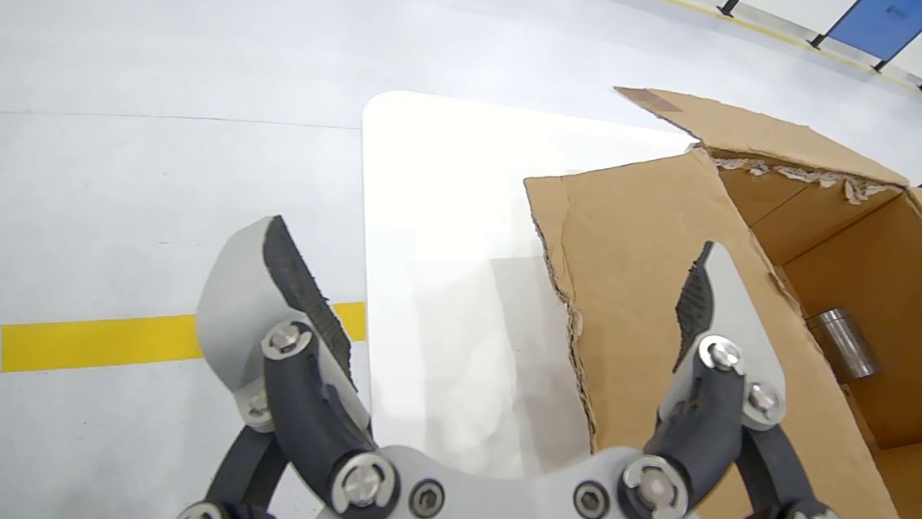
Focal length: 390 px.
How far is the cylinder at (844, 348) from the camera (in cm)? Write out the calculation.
Real span ~ 7.0 cm
Edges: (824, 312), (861, 378)
Span in pixels = sqrt((861 - 824)**2 + (378 - 312)**2) = 76 px
Depth = focal length * real span / span in pixels = 390 * 7.0 / 76 = 35.9 cm
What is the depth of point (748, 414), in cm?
7.8
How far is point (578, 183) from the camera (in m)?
0.236
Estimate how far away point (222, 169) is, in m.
1.019
